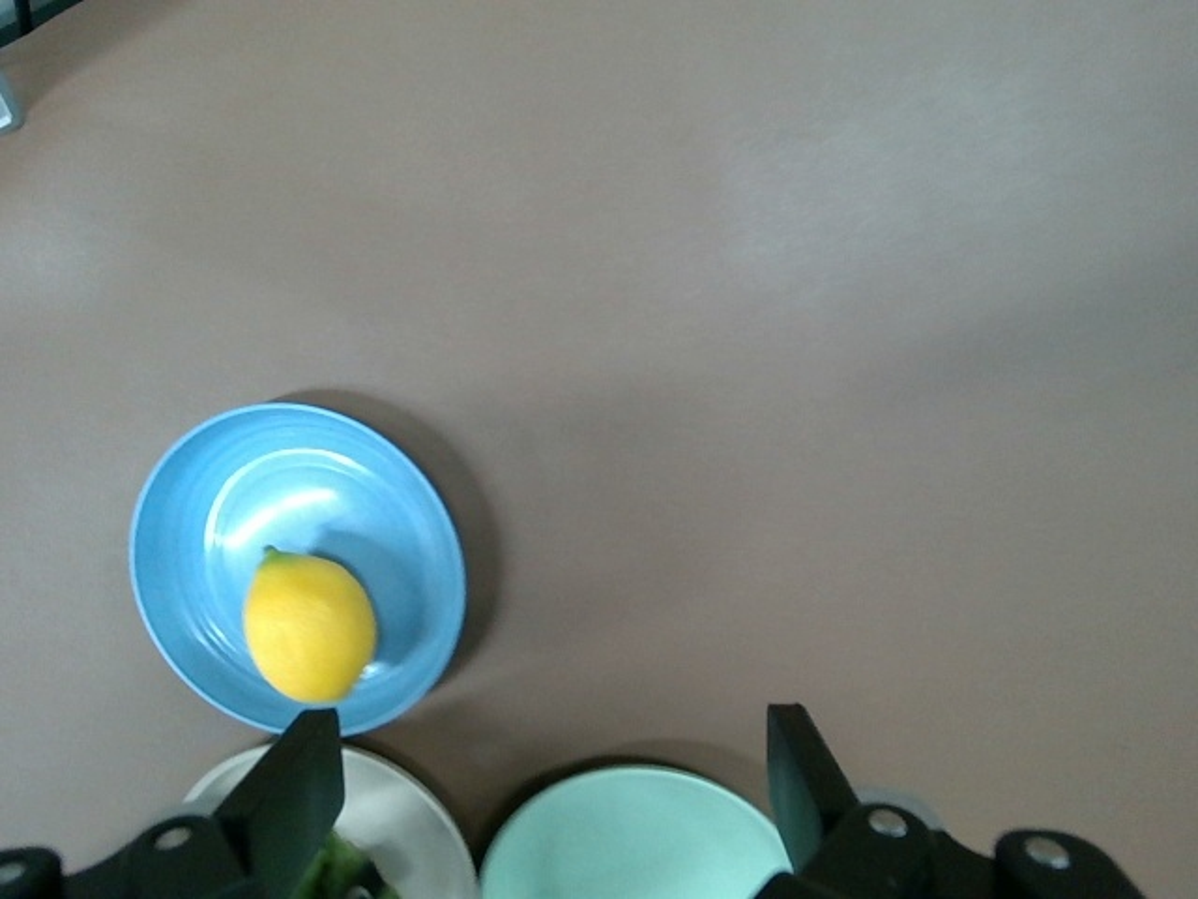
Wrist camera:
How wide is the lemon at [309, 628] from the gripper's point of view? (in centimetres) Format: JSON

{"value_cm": 7.0}

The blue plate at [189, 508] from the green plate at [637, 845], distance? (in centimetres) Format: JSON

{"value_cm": 33.6}

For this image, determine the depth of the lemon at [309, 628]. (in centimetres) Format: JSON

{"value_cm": 37.8}

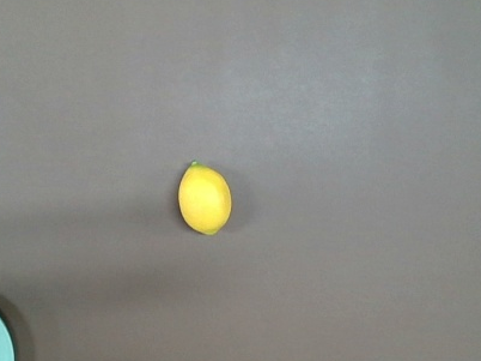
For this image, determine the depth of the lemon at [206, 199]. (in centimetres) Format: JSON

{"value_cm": 55.5}

